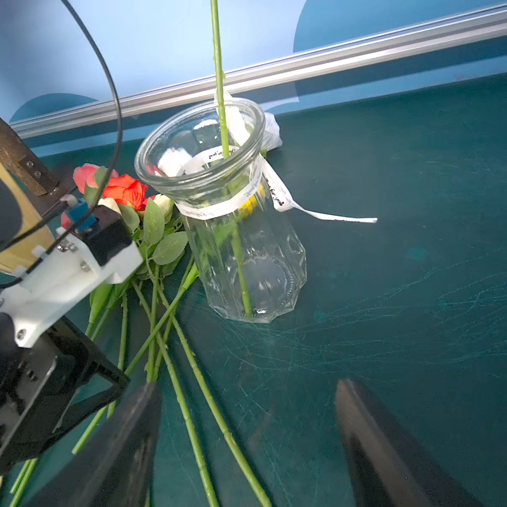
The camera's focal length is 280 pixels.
In the wrist camera image, the vertical offset of the stem near x=237, y=453 from the gripper's pointing line is 16.0 cm down.
The lateral shift required before the jaws line up with the stem near x=237, y=453 is 0.4 cm to the left.
The camera depth at the stem near x=237, y=453 is 23.2 cm.
